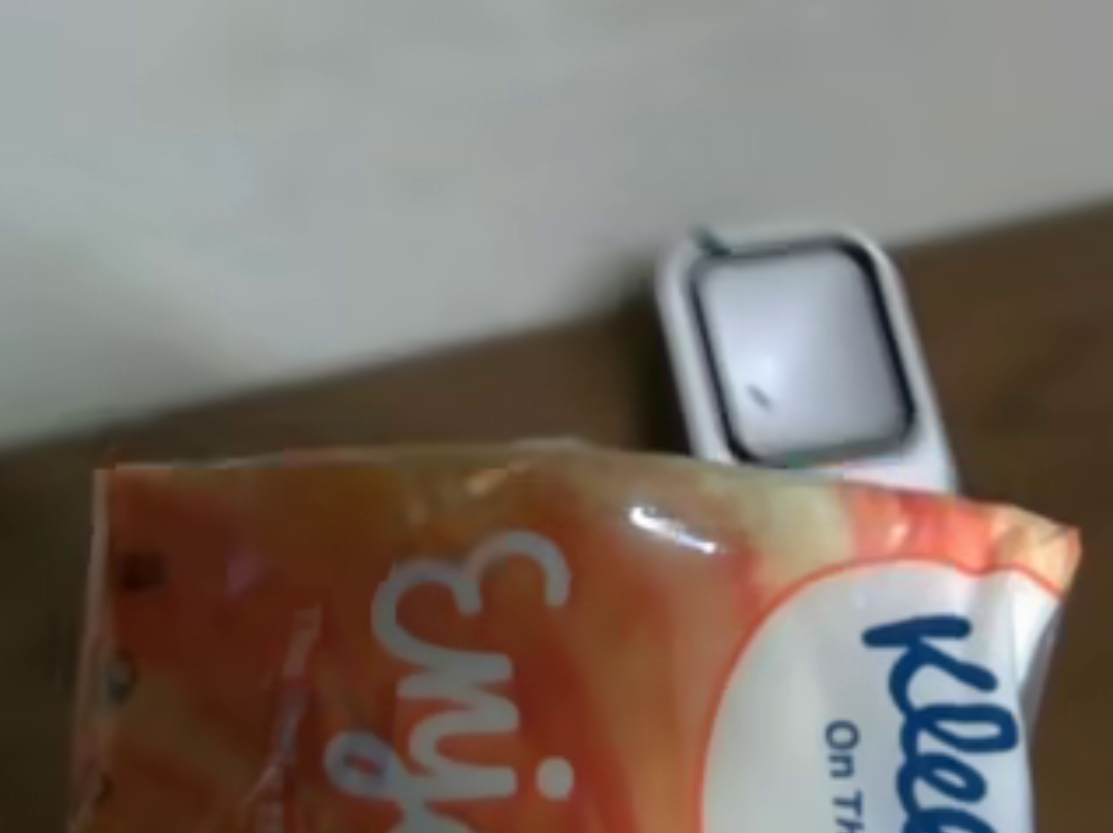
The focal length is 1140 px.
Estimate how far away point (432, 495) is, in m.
0.074
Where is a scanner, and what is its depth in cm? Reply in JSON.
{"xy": [810, 355], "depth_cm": 46.2}
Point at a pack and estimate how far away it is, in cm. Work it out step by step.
Pixel: (544, 799)
Edge pixels: (75, 805), (1030, 805)
Span in pixels = 1030 - 75 = 955 px
True span ≈ 6.2 cm
Depth = focal length × true span / span in pixels = 1140 × 6.2 / 955 = 7.4 cm
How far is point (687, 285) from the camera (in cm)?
47.1
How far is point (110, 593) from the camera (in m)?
0.080
